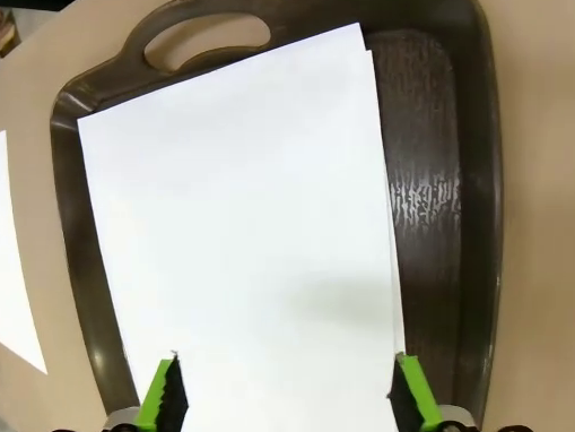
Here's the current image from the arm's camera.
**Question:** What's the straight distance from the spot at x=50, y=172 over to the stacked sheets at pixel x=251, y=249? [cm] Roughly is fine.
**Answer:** 23 cm

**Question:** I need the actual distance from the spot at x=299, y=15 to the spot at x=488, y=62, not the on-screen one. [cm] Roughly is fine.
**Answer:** 9 cm

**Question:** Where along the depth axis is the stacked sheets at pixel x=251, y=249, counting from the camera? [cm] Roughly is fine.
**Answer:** 22 cm

